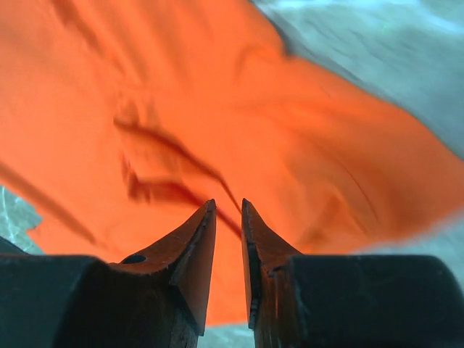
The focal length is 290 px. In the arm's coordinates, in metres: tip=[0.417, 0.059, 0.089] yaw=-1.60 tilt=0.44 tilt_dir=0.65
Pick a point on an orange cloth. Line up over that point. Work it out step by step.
Orange cloth: at (146, 109)
Where the gripper would land: (258, 149)
Error right in the image ≈ -0.089 m
Error up in the image ≈ 0.022 m
Image right, in the arm's axes = (cos(yaw), sin(yaw)) = (cos(-1.60), sin(-1.60)) = (-0.029, -1.000)
Image up, in the arm's axes = (-sin(yaw), cos(yaw)) = (1.000, -0.029)
Move = error right × image right + error up × image up = -0.089 × (-0.029, -1.000) + 0.022 × (1.000, -0.029) = (0.025, 0.088) m
Target = tip + move = (0.417, 0.059) + (0.025, 0.088) = (0.442, 0.147) m
Distance to move = √(0.025² + 0.088²) = 0.091 m
Lined up to begin with (within 0.02 m)? 0.091 ≥ 0.02, so no
